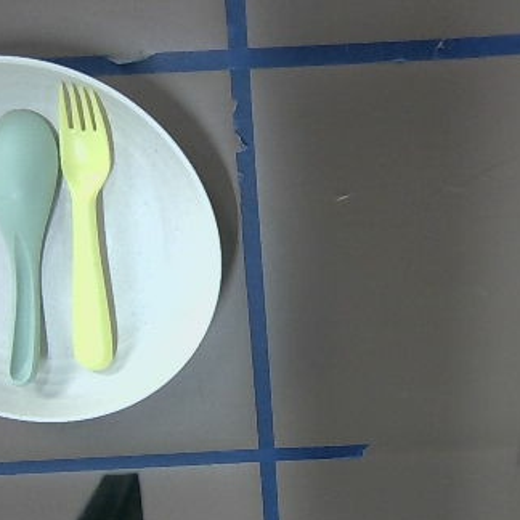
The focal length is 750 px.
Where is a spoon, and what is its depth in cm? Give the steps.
Location: (21, 143)
Endpoints: (23, 109), (23, 384)
Size in pixels = 384 - 109 = 275 px
Real size ≈ 15.1 cm
Distance from the camera = focal length × real size / size in pixels = 750 × 15.1 / 275 = 41.2 cm
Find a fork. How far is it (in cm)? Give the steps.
Location: (85, 159)
Endpoints: (81, 87), (100, 369)
Size in pixels = √((100 - 81)² + (369 - 87)²) = 283 px
Real size ≈ 15.3 cm
Distance from the camera = focal length × real size / size in pixels = 750 × 15.3 / 283 = 40.5 cm
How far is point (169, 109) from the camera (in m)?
0.38
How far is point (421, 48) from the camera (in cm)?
37.1
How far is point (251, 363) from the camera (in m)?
0.44
